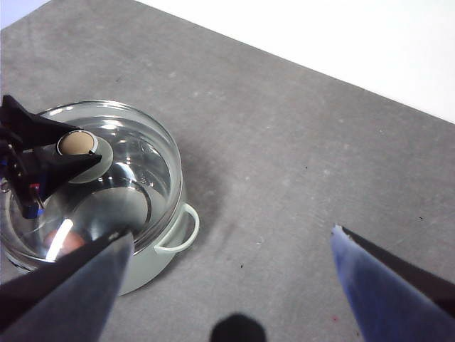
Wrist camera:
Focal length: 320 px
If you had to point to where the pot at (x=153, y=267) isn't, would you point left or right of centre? Right.
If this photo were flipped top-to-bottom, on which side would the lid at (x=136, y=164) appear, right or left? Left.
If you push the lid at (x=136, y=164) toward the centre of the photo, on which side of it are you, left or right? Left.
